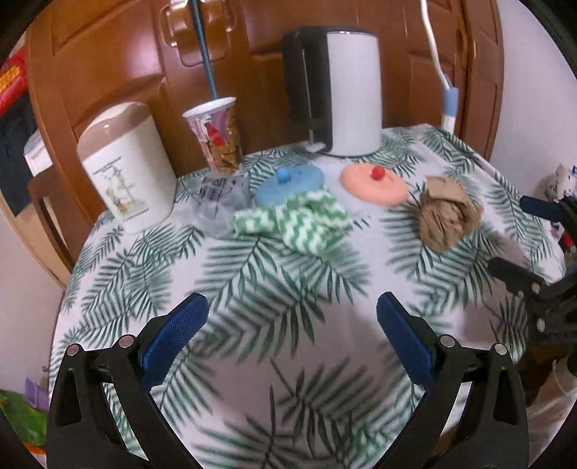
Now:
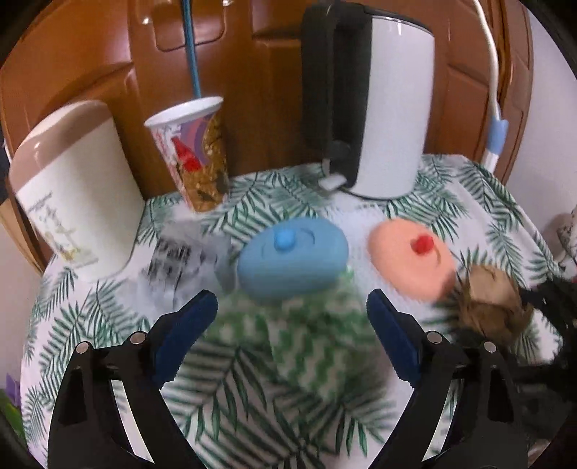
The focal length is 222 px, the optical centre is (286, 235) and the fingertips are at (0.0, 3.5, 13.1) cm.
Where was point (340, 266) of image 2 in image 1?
[318, 183]
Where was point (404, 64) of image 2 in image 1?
[353, 62]
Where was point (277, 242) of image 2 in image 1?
[279, 176]
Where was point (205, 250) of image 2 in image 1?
[235, 179]
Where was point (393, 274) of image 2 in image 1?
[358, 190]
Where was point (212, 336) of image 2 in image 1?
[241, 228]
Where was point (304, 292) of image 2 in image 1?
[296, 194]
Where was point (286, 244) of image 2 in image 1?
[284, 178]
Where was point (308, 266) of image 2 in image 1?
[298, 185]
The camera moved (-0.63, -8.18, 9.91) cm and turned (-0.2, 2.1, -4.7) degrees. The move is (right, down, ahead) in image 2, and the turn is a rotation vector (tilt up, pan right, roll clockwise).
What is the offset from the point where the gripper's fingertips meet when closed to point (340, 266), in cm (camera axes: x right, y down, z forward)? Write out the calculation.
Match in image 1: (318, 183)
Lens distortion: small
With the camera's turn undone = (318, 183) rotated by (0.2, -2.1, 4.7) degrees = (314, 185)
Shift in y = 185 - 266 = -81 px
Pixels from centre = 185 - 235 = -50 px
Depth = (focal length * move down - pixels from centre * move ahead) / shift = (222 * (-8.18) - (-50) * 9.91) / (-81) = (-1815.96 - (-495.5)) / (-81) = -1320.46 / (-81) = 16.3 cm
Right of the camera = (x - centre x) * depth / focal length = (340 - 286) * 16.3 / 222 = 4.0 cm
Down from the camera = (y - centre y) * depth / focal length = (266 - 235) * 16.3 / 222 = 2.3 cm
Offset = (right, down, depth) - fingertips = (4.0, 2.3, 16.3) - (0.0, 3.5, 13.1) = (4.0, -1.2, 3.2) cm
Between the fingers? no
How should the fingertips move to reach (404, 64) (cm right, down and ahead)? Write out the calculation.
Match in image 1: (353, 62)
Lens distortion: too large to triangulate
Depth by eye ~ 14.5 cm
Right of the camera ~ 11.5 cm
Down from the camera ~ -16.6 cm
Offset = (right, down, depth) - fingertips = (11.5, -16.6, 14.5) - (0.0, 3.5, 13.1) = (11.5, -20.1, 1.4) cm
Between the fingers? no
